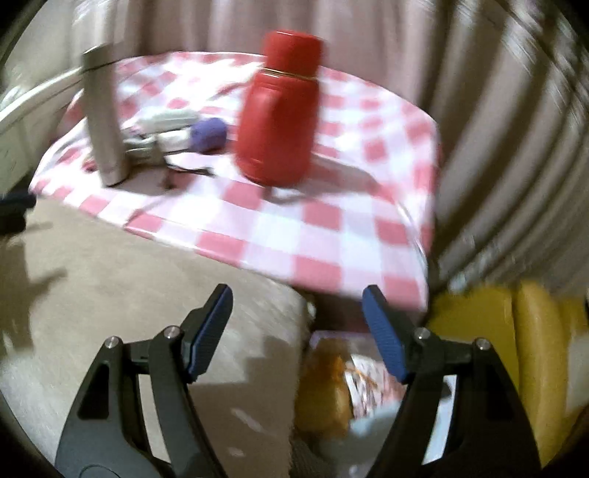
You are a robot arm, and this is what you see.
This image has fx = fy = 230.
[request] Given the spot at column 360, row 419 and the spot at column 420, row 204, return the one closer to the camera.
[reply] spot at column 360, row 419
[request] Given the spot at column 395, row 402 and the spot at column 141, row 72, return the one closer to the camera.
[reply] spot at column 395, row 402
[request] Given the spot at column 391, row 109 and the spot at column 328, row 325, return the one closer to the camera.
[reply] spot at column 328, row 325
[request] For this image, determine the depth of the spot at column 336, row 411. Answer in m.
[reply] 0.21
